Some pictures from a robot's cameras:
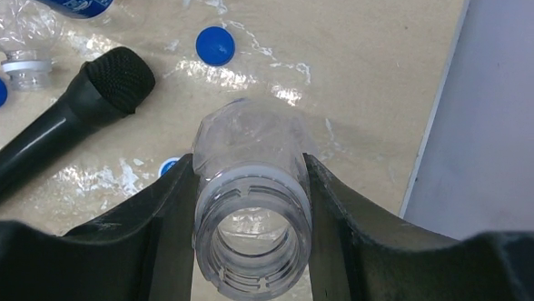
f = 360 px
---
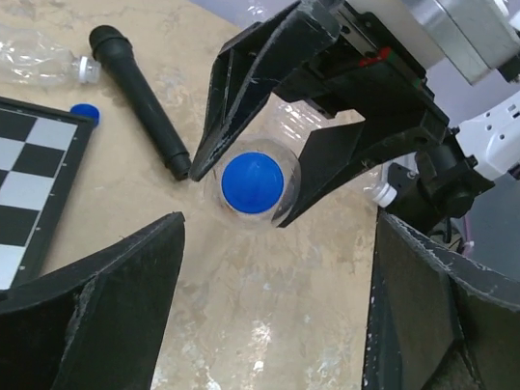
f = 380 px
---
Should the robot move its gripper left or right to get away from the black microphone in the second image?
right

